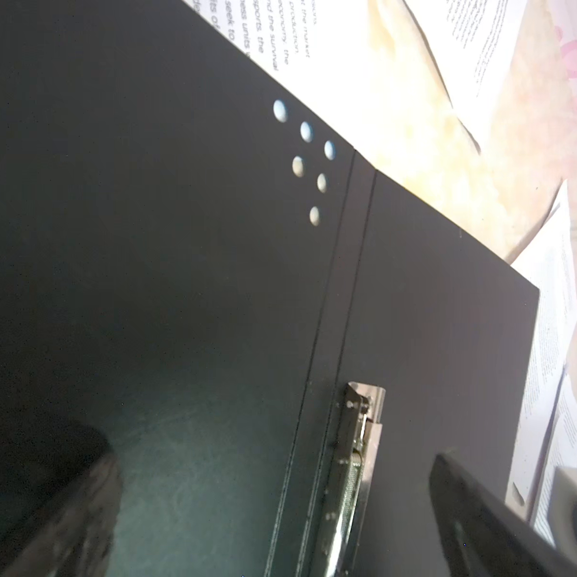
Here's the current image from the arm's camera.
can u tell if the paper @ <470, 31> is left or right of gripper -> right
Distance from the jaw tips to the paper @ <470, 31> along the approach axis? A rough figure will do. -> 22 cm
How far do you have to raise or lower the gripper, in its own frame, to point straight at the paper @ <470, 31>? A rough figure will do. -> up: 14 cm
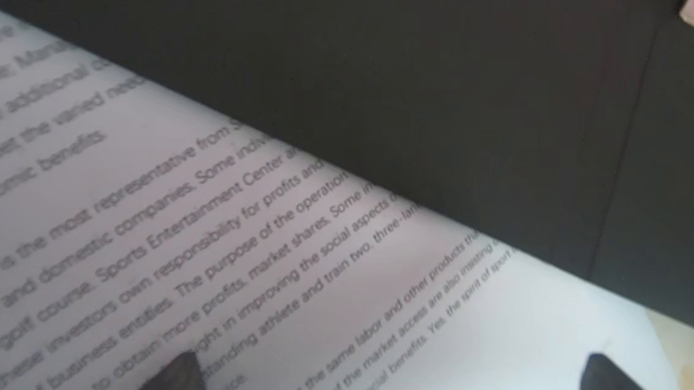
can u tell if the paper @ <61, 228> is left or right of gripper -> left
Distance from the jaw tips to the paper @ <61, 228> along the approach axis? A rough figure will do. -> 1 cm
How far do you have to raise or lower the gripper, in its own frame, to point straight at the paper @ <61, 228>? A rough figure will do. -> up: 3 cm
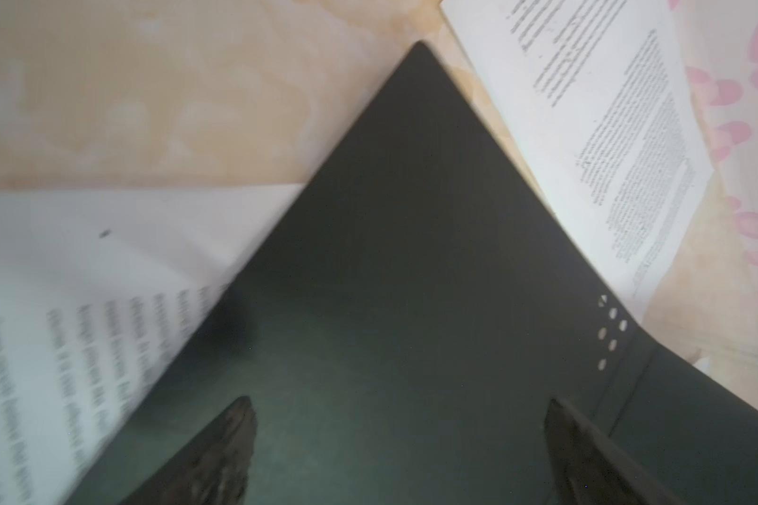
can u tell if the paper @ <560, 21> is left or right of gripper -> right
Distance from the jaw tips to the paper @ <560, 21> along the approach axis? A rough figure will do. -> 17 cm
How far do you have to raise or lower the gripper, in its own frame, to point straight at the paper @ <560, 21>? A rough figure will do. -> up: 11 cm
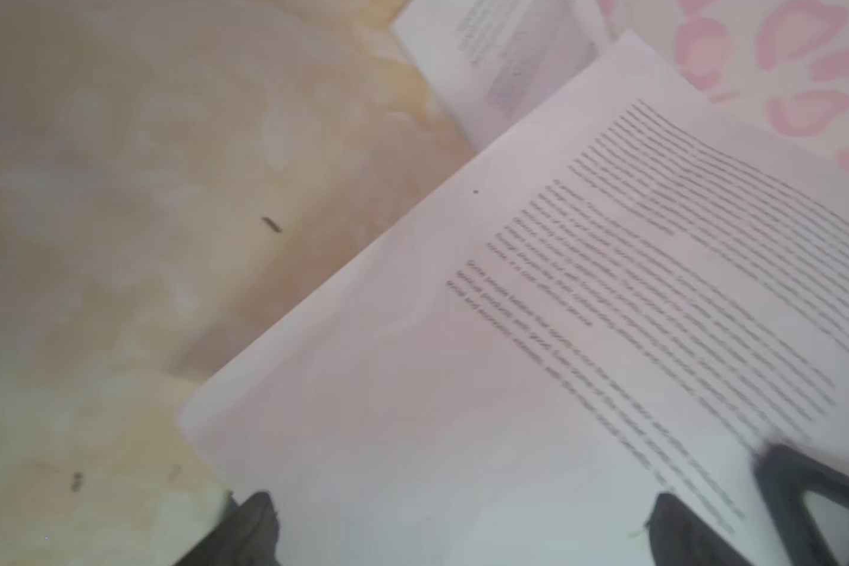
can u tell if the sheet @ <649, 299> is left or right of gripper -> right
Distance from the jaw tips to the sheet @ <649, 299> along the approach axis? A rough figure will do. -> 9 cm
